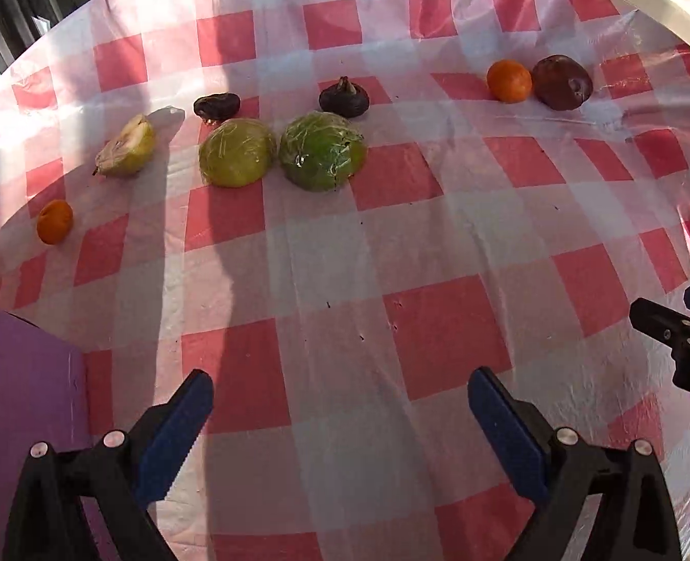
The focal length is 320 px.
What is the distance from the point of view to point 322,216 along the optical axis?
187 mm

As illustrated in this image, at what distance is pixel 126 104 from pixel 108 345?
24.1 cm

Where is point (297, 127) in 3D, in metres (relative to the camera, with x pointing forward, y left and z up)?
(0.184, 0.030, 0.098)

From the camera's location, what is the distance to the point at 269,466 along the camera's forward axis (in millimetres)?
129

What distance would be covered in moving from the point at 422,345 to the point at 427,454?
54 mm

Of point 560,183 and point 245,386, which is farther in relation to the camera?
point 560,183

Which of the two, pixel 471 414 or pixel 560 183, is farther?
pixel 560 183

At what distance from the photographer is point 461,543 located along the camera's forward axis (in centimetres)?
10.5

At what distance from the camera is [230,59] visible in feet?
0.787

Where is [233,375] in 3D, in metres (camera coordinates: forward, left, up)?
(0.149, 0.057, -0.048)

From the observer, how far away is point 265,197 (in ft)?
0.648

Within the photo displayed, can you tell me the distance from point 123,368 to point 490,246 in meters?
0.234

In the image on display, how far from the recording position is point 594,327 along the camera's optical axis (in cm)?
14.6

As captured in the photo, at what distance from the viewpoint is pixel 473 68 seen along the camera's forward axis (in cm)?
26.7

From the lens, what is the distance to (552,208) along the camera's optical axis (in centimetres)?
18.4

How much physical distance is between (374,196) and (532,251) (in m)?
0.106

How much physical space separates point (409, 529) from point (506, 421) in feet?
0.272

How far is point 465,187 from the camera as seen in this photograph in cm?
19.3

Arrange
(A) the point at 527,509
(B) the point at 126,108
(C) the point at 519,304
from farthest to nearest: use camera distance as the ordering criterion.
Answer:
1. (B) the point at 126,108
2. (C) the point at 519,304
3. (A) the point at 527,509

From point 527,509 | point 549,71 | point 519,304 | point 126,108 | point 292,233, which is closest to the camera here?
point 527,509

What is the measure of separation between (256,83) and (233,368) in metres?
0.270

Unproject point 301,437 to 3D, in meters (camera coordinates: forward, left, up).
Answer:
(0.135, 0.021, -0.074)

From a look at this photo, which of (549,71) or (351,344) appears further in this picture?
(549,71)
